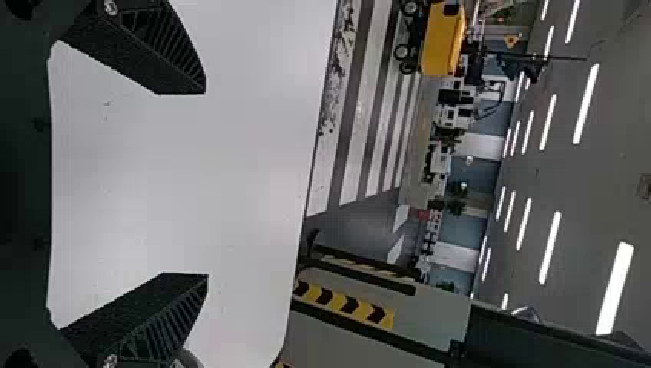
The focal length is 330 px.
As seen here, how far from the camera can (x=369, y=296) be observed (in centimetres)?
241.5

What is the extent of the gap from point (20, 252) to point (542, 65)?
6.76 m

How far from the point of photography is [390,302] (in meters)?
2.39

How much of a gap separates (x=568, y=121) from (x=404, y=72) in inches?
144.77

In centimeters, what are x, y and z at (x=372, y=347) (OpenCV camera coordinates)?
(28.2, 112.1, 225.5)

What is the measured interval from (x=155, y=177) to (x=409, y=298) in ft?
8.20

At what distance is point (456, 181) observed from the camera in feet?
44.18

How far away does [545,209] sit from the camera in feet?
20.57

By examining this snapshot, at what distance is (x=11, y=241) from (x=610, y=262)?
4.68 metres

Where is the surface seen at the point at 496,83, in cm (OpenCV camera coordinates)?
(539.8, -323.0, 1078.8)

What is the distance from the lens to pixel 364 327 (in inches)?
57.05

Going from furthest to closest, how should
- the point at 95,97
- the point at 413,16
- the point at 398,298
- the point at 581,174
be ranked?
the point at 581,174
the point at 413,16
the point at 398,298
the point at 95,97

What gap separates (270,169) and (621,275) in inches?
162.06

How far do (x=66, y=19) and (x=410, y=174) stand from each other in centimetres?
701.6

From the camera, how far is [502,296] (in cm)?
809.6

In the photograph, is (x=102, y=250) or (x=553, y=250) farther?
(x=553, y=250)

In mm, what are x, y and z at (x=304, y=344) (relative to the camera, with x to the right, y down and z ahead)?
(-189, 1178, 2414)

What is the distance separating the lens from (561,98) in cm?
677.2

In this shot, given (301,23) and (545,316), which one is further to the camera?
(545,316)

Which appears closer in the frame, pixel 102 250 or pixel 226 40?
pixel 102 250

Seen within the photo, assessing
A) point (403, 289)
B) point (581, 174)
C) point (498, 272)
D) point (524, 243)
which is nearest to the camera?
point (403, 289)

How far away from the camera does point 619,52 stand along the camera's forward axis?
4475 mm

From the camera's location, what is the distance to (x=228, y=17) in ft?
1.14
